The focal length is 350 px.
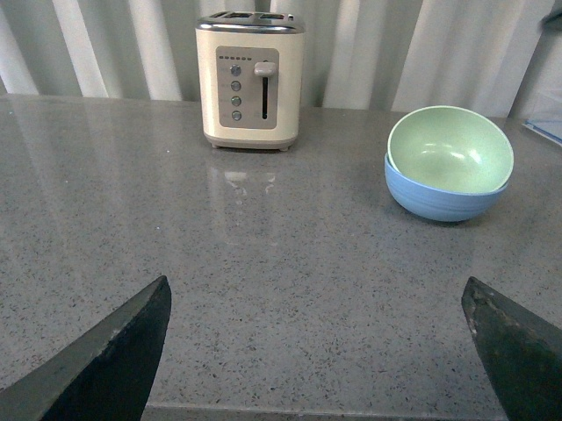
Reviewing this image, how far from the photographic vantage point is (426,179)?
430 millimetres

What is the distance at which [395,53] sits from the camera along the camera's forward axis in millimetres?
731

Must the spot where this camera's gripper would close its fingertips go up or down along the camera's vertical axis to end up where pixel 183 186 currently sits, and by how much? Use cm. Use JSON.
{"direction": "up", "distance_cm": 6.0}

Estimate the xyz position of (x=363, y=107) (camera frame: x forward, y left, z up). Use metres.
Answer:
(0.783, -0.187, 0.243)

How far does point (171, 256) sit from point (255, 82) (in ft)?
0.89

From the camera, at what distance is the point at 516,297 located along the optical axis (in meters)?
0.30

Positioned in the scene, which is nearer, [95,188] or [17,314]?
[17,314]

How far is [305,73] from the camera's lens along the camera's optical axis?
75.4 centimetres

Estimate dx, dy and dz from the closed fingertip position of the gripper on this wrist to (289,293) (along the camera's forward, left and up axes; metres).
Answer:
(0.196, 0.002, -0.045)

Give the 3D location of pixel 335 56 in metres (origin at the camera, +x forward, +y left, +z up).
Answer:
(0.716, -0.113, 0.327)

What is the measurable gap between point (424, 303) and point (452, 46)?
0.64 m

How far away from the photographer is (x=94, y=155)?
53.3cm

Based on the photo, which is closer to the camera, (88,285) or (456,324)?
(456,324)

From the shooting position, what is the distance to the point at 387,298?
29.6cm

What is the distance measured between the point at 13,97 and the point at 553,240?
1.05m

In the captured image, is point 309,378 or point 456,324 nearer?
point 309,378

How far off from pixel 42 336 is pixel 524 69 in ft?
3.04

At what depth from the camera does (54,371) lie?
0.06 metres

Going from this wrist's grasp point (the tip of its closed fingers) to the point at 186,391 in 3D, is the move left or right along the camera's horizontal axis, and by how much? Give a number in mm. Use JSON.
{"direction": "left", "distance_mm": 68}

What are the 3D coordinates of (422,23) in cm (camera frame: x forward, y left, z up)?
(67.4, -27.6, 37.4)

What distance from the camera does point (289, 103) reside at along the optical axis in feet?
1.64

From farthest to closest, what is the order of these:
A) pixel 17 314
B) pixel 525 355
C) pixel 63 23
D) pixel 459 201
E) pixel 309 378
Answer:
pixel 63 23 > pixel 459 201 > pixel 17 314 > pixel 309 378 > pixel 525 355

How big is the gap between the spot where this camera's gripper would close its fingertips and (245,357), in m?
0.16

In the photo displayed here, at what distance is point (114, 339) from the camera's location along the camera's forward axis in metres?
0.07

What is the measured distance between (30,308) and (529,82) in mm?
955

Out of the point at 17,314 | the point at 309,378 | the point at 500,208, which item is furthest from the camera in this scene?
the point at 500,208

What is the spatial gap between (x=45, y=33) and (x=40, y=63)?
0.07 m
